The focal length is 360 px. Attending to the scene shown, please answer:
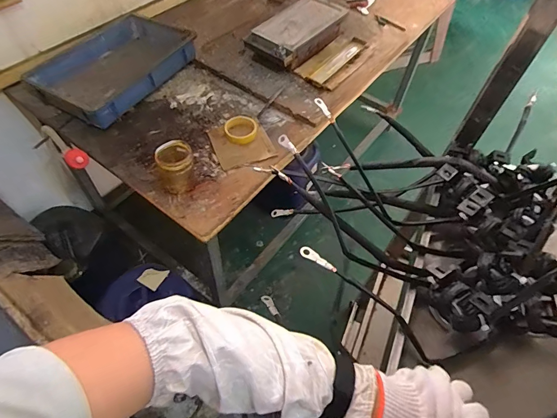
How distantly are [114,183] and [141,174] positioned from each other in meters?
0.85

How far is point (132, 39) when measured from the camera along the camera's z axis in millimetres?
1270

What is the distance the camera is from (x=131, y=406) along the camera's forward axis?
0.28m

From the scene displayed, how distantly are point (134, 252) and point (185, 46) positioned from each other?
3.004 ft

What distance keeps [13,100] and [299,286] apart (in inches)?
51.12

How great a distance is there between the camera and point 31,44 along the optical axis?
3.561 ft

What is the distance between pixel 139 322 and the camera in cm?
31.0

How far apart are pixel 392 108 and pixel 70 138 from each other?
1.81 m

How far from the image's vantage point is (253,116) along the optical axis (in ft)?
3.67

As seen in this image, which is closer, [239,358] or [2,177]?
[239,358]

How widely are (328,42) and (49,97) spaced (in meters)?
0.92

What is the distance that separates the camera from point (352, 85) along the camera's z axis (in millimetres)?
1206

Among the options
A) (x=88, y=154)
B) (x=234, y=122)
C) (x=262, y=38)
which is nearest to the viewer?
(x=88, y=154)

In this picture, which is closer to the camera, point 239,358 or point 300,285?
point 239,358

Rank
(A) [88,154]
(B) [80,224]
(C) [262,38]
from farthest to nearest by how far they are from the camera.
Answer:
(B) [80,224], (C) [262,38], (A) [88,154]

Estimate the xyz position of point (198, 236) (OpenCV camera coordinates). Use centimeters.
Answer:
(-18.5, 6.4, 83.4)

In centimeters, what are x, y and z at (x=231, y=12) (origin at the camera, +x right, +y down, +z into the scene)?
(-19.3, -79.8, 146.1)

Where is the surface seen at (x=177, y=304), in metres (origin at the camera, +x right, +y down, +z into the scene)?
(-0.087, 0.083, 0.312)

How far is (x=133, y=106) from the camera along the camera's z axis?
1.07m

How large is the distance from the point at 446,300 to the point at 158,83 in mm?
1022

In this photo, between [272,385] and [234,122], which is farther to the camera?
[234,122]

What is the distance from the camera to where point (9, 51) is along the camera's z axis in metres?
1.05

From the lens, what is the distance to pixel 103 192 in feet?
5.49
